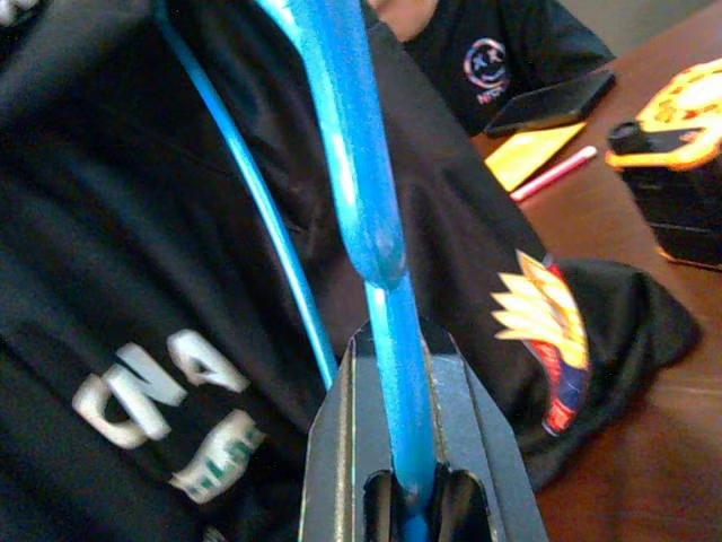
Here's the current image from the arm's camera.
Operator: farther from camera: the spot at pixel column 688, row 96 or the spot at pixel column 495, row 40?
Robot: spot at pixel column 495, row 40
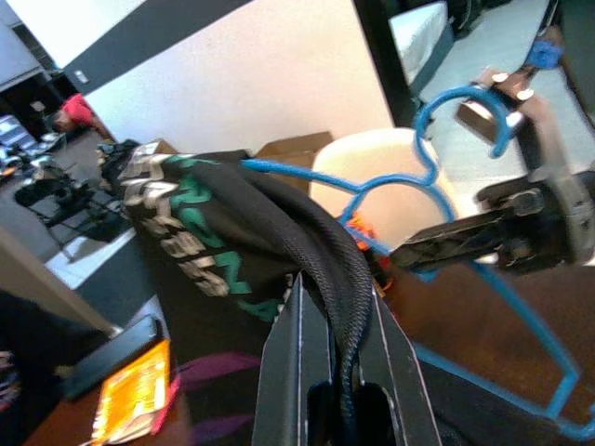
Operator: farther from camera: the spot at pixel column 540, row 121 or the black ribbed collar located at column 338, row 289?
Robot: spot at pixel column 540, row 121
